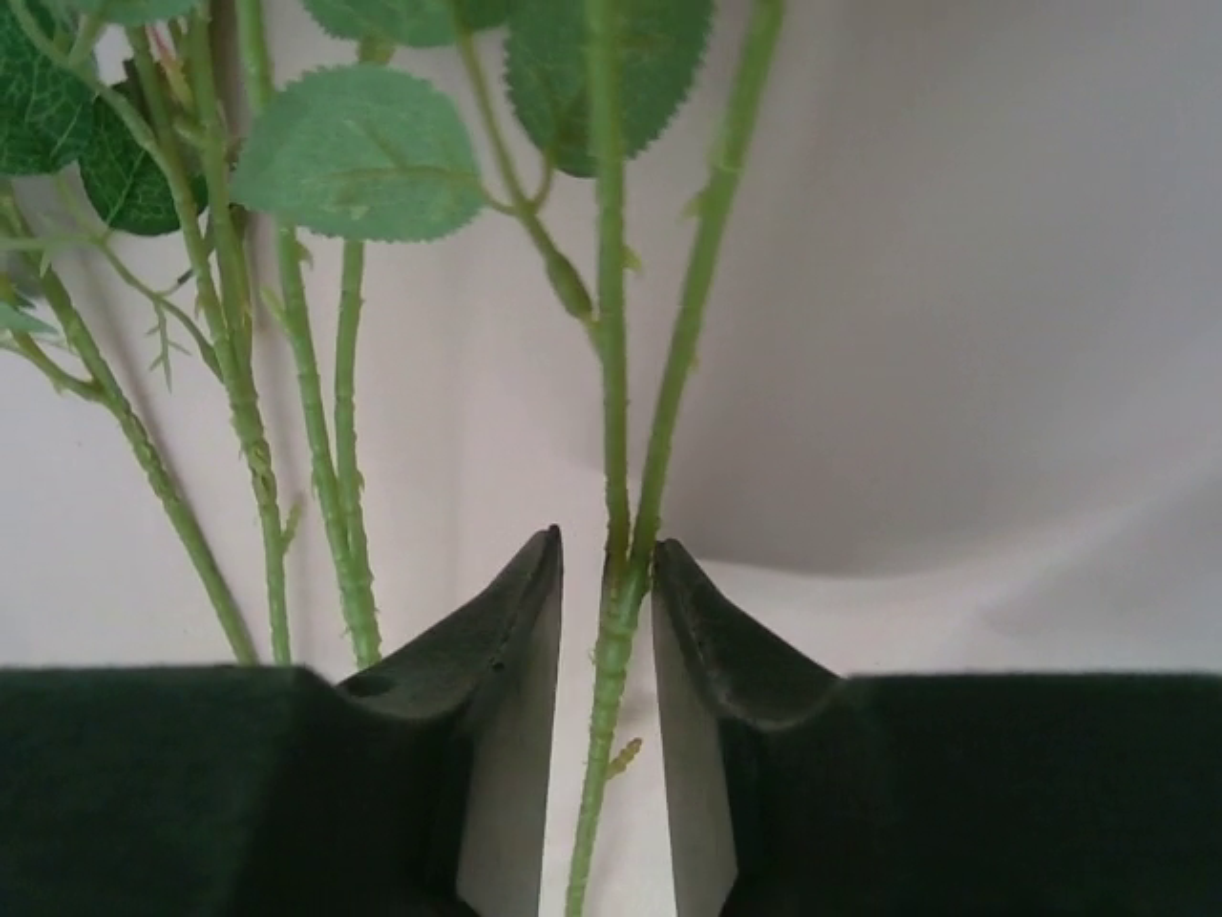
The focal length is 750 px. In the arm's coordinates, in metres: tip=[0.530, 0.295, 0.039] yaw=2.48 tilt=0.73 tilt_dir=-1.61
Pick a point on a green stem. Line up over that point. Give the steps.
Green stem: pixel (615, 383)
Spot straight below the gripper: (620, 540)
Error right in the picture: about -0.002 m
Error up in the picture: about 0.032 m
Picture right, in the arm's axes = (cos(yaw), sin(yaw)) = (cos(2.48), sin(2.48)) = (-0.789, 0.614)
Picture up, in the arm's axes = (-sin(yaw), cos(yaw)) = (-0.614, -0.789)
Move = error right * picture right + error up * picture up = -0.002 * (-0.789, 0.614) + 0.032 * (-0.614, -0.789) = (-0.018, -0.026) m
Target = tip + move = (0.530, 0.295) + (-0.018, -0.026) = (0.512, 0.269) m
Length of the move = sqrt((-0.018)^2 + (-0.026)^2) = 0.032 m
Lined up before the move (within 0.02 m)? 0.032 >= 0.02, so no
